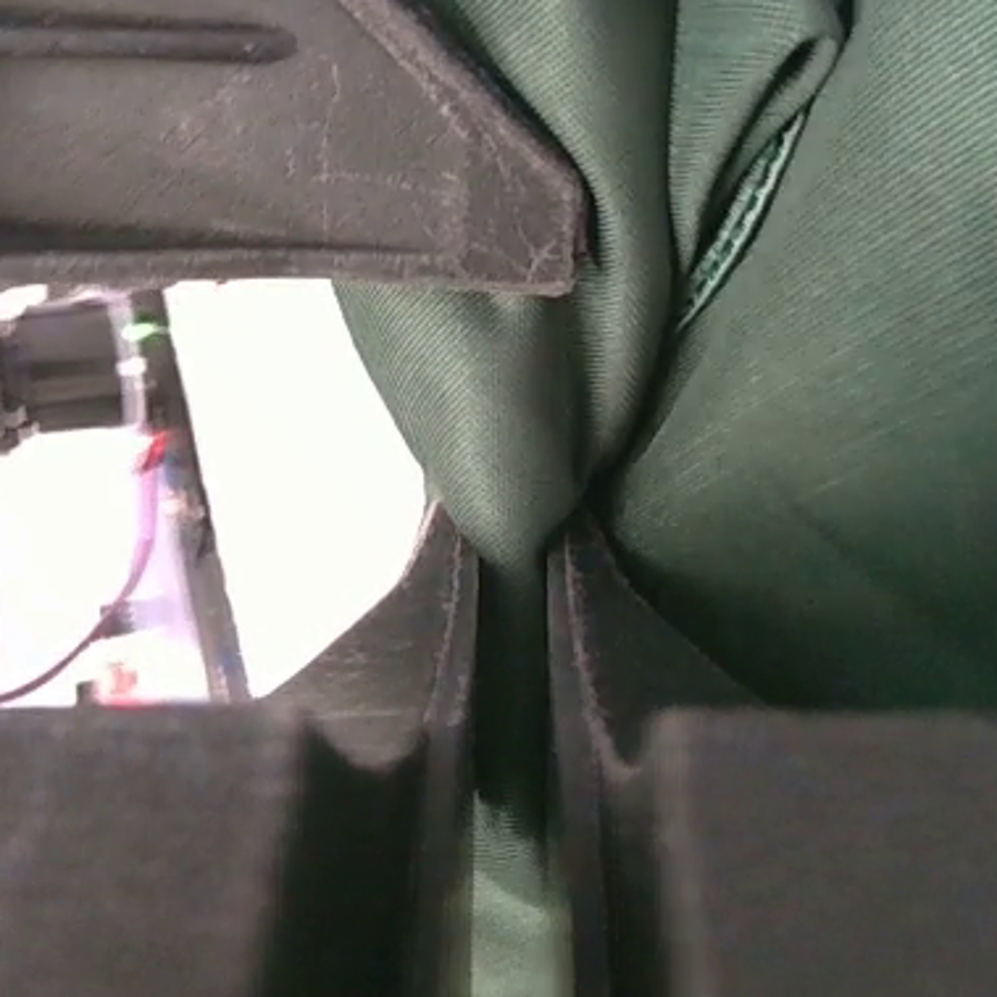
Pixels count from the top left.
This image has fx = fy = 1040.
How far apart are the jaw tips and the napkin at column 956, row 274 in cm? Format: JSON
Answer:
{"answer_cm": 7.7}
